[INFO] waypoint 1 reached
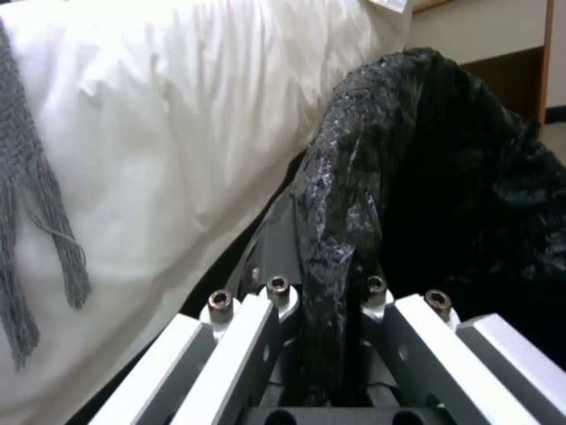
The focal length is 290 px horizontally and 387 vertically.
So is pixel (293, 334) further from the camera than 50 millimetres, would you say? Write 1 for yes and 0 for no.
1
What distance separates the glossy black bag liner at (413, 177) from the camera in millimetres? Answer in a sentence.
I'd say 189 millimetres.
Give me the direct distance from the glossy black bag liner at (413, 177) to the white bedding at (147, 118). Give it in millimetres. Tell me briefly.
~270 millimetres
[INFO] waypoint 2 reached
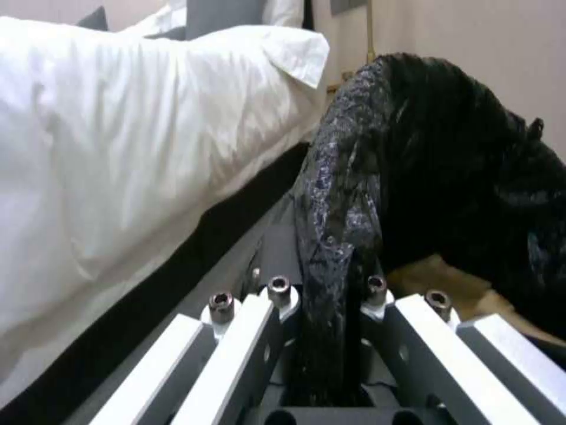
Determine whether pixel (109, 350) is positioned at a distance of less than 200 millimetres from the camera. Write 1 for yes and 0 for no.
0
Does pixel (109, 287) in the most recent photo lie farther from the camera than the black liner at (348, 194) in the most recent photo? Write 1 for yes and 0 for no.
1
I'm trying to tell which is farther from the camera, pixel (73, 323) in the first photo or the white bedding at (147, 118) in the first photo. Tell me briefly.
Farther: the white bedding at (147, 118) in the first photo
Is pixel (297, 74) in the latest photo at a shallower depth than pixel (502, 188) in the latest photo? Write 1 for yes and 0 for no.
0
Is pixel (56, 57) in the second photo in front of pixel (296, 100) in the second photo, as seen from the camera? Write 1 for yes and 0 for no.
1
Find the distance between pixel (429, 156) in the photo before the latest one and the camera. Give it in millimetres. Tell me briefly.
Looks like 185 millimetres.
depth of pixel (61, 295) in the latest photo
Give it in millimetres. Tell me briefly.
305 millimetres, roughly.
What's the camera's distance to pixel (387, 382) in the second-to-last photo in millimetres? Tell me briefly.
Estimated at 87 millimetres.
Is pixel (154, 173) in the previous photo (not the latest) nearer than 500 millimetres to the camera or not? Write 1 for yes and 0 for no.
1
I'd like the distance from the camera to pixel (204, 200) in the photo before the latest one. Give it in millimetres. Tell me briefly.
Estimated at 370 millimetres.
